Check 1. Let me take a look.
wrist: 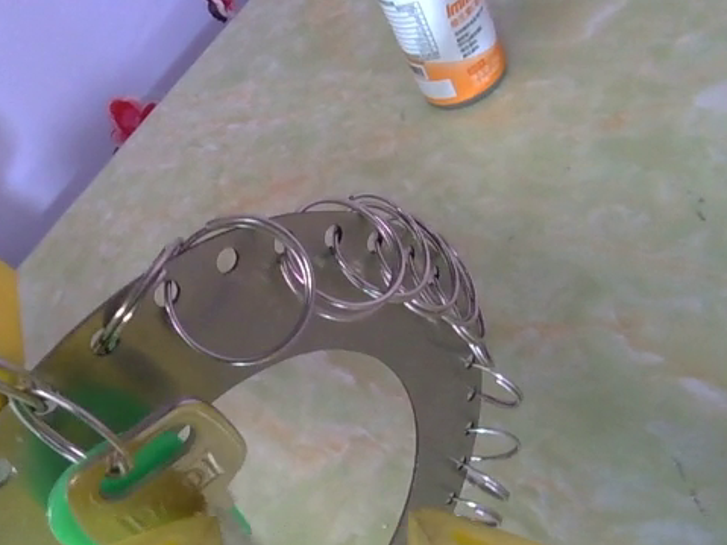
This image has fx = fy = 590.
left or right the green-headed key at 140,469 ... left
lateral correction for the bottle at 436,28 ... right
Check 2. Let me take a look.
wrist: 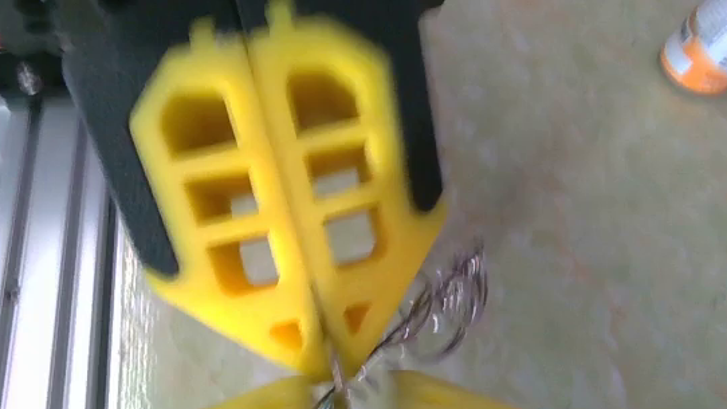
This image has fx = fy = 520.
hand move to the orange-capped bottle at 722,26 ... right by 231 mm; up by 33 mm; forward by 262 mm
